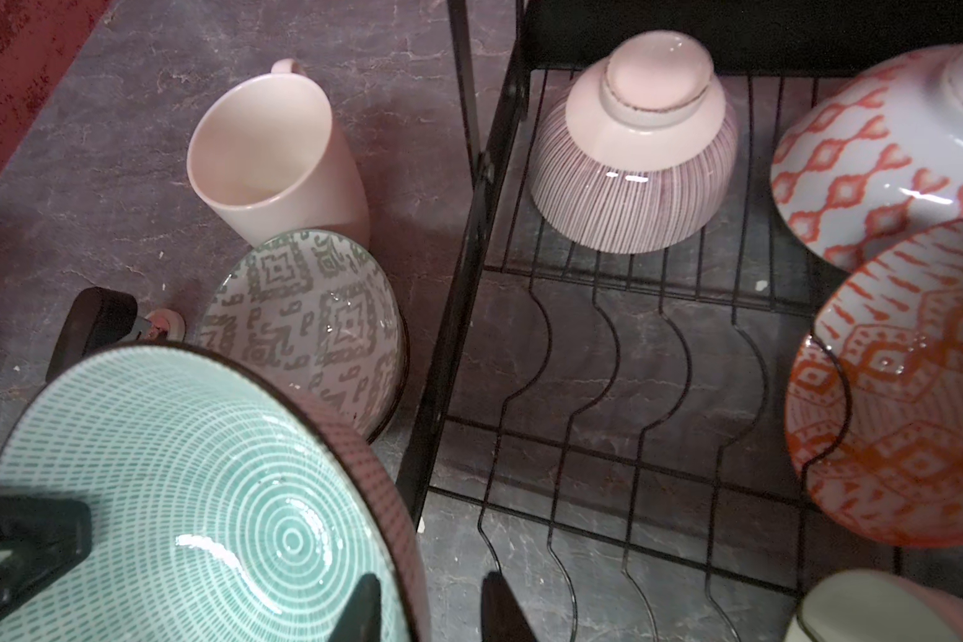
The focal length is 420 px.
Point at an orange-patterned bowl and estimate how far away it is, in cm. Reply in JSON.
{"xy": [923, 326], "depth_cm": 18.8}
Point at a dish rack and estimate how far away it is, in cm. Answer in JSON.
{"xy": [596, 471], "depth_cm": 23.4}
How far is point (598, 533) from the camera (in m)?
0.23
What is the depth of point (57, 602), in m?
0.12
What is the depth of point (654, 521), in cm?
22.2
